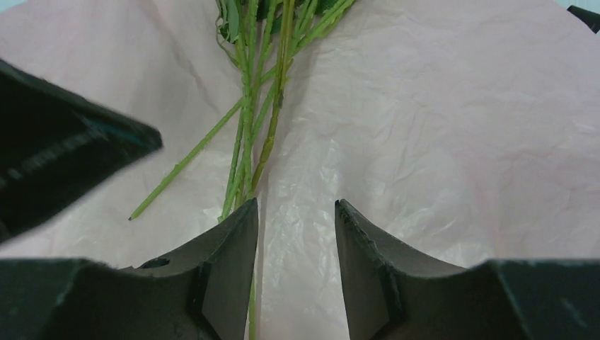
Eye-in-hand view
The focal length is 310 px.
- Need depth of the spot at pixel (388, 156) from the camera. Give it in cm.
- about 24.1 centimeters
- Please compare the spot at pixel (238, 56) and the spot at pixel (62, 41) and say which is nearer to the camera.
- the spot at pixel (238, 56)
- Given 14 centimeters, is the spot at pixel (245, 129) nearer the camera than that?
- no
